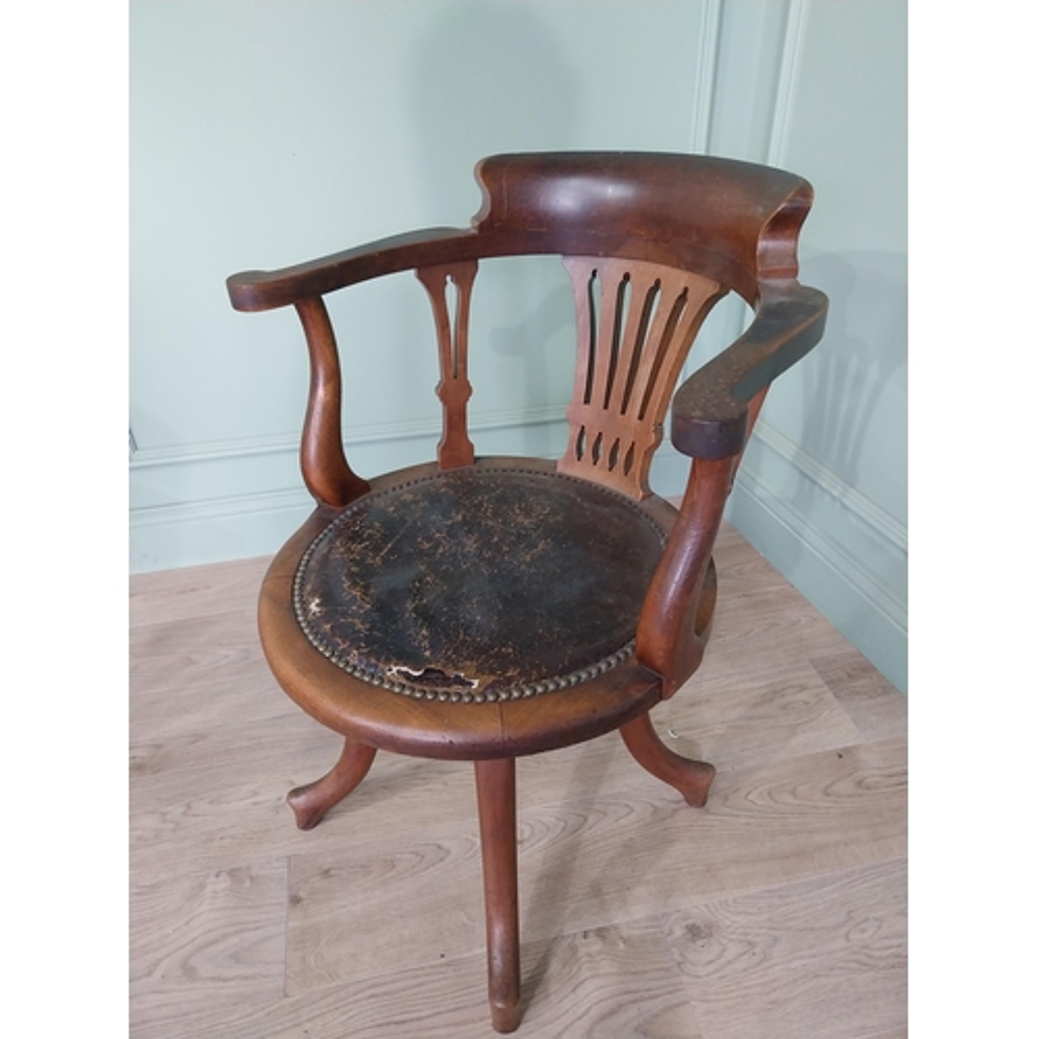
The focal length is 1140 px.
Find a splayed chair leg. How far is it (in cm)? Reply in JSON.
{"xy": [499, 888], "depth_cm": 114.3}
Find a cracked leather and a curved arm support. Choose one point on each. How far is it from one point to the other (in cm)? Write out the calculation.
Cracked leather: pixel (478, 584), depth ≈ 111.1 cm
Curved arm support: pixel (350, 267), depth ≈ 115.1 cm
Difference across the image ≈ 34.5 cm
Depth difference = 115.1 − 111.1 = 4.0 cm
Total distance = √(difference across the image² + depth difference²) = √(34.5² + 4.0²) = 34.7 cm
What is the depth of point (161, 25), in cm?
143.4
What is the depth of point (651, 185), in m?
1.192
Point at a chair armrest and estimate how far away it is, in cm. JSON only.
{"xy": [715, 472], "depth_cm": 91.6}
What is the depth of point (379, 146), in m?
1.565
